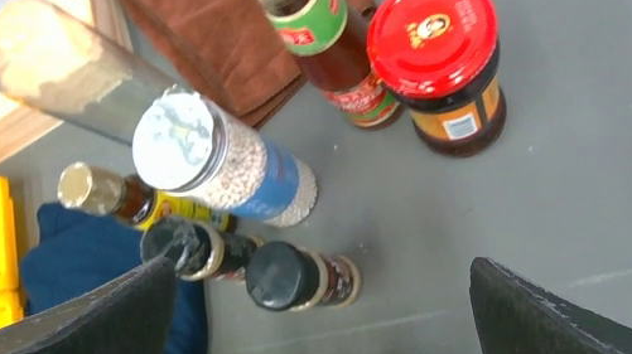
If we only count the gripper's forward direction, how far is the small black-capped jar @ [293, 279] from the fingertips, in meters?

Still 0.067 meters.

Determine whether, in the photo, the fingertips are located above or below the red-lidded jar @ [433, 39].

In the photo, the fingertips are below the red-lidded jar @ [433, 39].

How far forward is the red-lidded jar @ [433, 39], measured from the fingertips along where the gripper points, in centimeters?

Estimated 14.0 centimeters.

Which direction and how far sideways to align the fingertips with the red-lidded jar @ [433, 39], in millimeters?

Maybe 54 millimeters to the right.

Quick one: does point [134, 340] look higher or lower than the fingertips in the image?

Point [134, 340] is lower in the image.

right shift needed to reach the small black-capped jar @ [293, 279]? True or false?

False

